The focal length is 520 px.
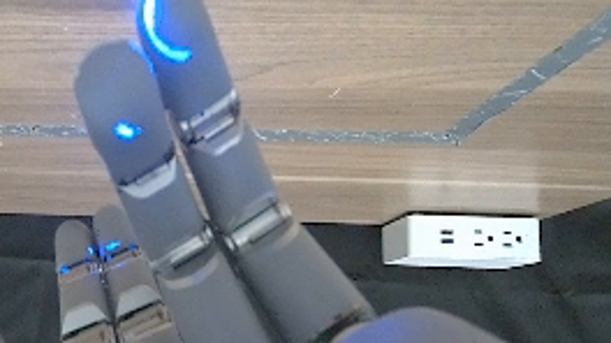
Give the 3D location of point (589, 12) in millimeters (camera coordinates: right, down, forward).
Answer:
(112, -57, 278)

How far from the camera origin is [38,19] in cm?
23.1

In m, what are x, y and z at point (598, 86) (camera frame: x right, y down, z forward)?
(0.148, -0.036, 0.348)

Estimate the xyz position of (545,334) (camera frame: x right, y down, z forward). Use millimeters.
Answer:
(255, 173, 656)

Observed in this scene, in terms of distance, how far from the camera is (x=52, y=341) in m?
0.53

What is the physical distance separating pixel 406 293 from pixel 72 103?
459 mm

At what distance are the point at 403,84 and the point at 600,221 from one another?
1.396ft

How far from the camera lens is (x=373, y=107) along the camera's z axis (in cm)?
34.9

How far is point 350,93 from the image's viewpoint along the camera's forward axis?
33.2cm

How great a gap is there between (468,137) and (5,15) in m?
0.31

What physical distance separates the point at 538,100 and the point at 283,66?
154 mm

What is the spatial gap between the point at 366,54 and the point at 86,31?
0.454ft

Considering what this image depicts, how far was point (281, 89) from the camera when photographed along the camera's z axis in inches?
12.52

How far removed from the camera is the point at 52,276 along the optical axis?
21.64 inches

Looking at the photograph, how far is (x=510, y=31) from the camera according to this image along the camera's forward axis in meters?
0.28

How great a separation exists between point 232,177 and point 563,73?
25.0cm

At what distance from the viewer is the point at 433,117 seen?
37.0 centimetres

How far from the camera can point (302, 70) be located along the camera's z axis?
0.30 metres
